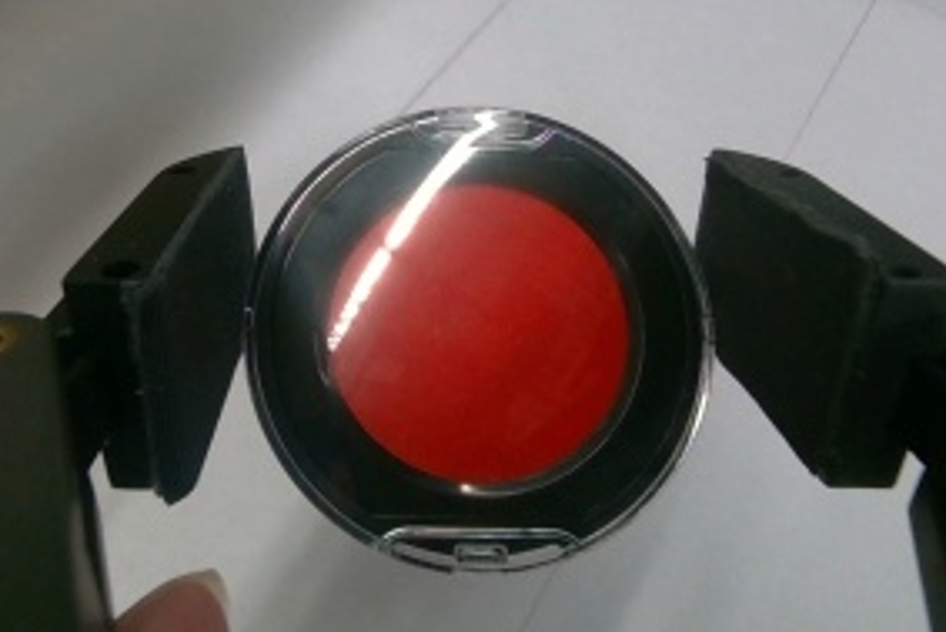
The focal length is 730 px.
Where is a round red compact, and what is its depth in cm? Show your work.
Position in the image: (479, 339)
Edges: (249, 337), (710, 337)
Apparent size = 710 - 249 = 461 px
True size: about 5.6 cm
Depth = focal length * true size / apparent size = 730 * 5.6 / 461 = 8.9 cm
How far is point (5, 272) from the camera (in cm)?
17.0
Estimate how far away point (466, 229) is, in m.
0.093
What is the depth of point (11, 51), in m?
0.198
